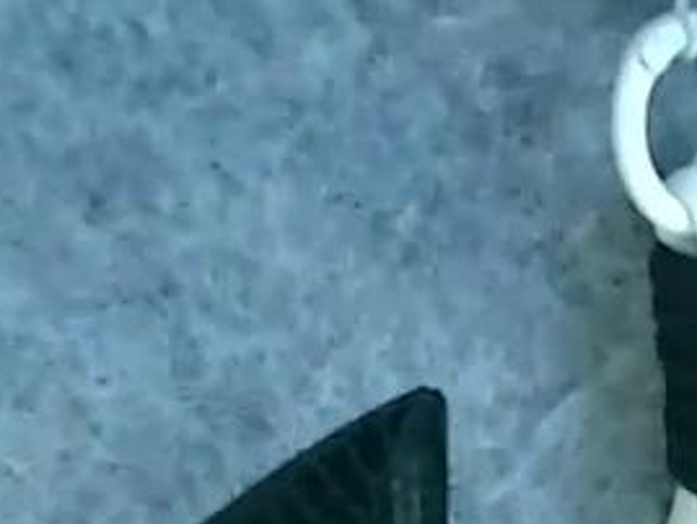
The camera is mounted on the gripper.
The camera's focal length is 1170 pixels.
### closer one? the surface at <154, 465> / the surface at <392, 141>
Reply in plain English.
The surface at <392, 141> is the nearer one.

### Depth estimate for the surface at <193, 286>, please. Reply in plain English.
I'd say 14.0 centimetres.

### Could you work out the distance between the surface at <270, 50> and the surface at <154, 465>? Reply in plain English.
Around 5.6 centimetres.

